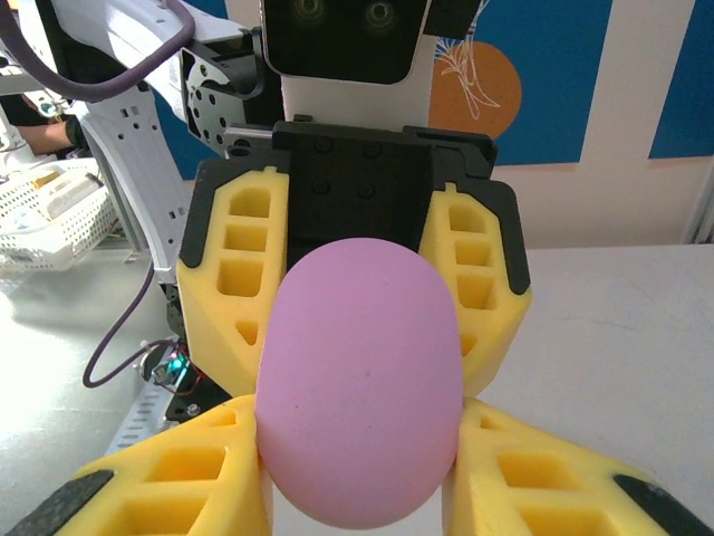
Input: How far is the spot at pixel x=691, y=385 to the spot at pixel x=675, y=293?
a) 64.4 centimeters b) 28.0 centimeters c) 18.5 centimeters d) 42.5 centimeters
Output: c
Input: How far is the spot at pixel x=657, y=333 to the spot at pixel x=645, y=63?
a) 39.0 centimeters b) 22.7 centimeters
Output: a
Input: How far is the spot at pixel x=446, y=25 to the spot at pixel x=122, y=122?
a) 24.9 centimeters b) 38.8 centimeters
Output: b
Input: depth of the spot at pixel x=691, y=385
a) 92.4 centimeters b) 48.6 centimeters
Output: b
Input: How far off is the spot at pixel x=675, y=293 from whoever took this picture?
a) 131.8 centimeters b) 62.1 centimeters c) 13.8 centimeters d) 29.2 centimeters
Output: b
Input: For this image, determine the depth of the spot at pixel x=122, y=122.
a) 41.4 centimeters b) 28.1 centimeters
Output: a
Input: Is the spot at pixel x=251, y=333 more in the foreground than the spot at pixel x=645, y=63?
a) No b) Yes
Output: b
